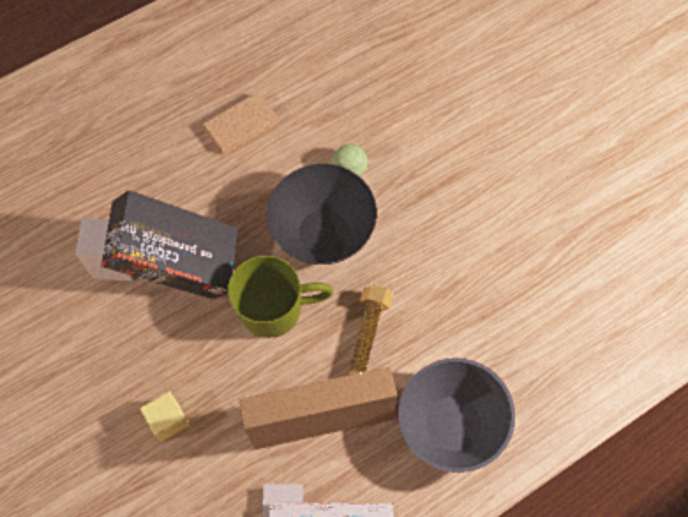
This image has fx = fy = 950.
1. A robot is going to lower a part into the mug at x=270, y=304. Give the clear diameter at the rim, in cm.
7.6
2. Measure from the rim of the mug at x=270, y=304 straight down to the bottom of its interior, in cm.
6.6
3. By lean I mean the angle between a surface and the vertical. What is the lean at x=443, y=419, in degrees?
90
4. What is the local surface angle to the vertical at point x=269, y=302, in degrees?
90
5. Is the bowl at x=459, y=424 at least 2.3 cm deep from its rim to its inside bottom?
Yep
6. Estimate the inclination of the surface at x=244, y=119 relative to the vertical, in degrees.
90
